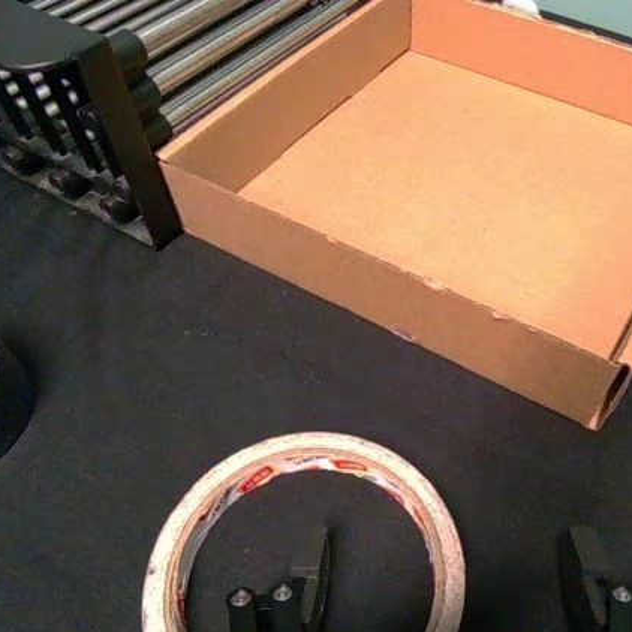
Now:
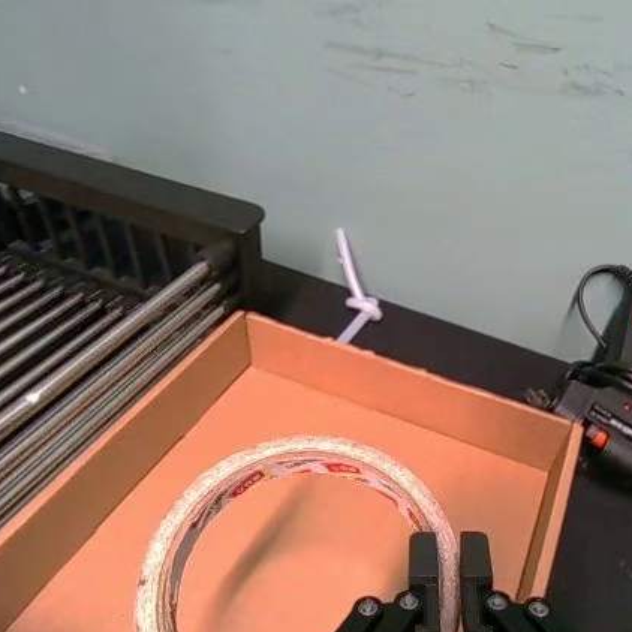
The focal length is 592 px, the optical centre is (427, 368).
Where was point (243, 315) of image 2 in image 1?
out of view
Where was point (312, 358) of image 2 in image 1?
[472, 32]
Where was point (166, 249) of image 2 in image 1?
out of view
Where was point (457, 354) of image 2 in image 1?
hidden
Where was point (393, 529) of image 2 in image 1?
[552, 178]
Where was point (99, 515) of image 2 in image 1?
[287, 141]
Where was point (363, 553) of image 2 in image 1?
[524, 192]
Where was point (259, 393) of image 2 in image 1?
[420, 71]
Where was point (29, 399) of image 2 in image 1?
out of view
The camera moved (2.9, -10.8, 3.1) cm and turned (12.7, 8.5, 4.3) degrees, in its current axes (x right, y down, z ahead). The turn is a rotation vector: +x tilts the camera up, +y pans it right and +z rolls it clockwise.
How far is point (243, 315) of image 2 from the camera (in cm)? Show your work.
In image 1: out of view, so can't triangulate
Depth by eye ≈ 33.3 cm
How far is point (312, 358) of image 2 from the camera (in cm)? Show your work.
In image 1: (472, 32)
Lens distortion: small
Without the rotation = (472, 32) rotated by (-12.7, -8.5, -4.3) degrees = (365, 189)
Parallax in y = 189 − 358 = -169 px
Pixels from centre = 189 − 368 = -179 px
Depth = (focal length × move down − pixels from centre × move ahead) ÷ parallax = (592 × (-10.8) − (-179) × 3.1) ÷ (-169) = (-6393.6 − (-554.9)) ÷ (-169) = -5838.7 ÷ (-169) = 34.5 cm
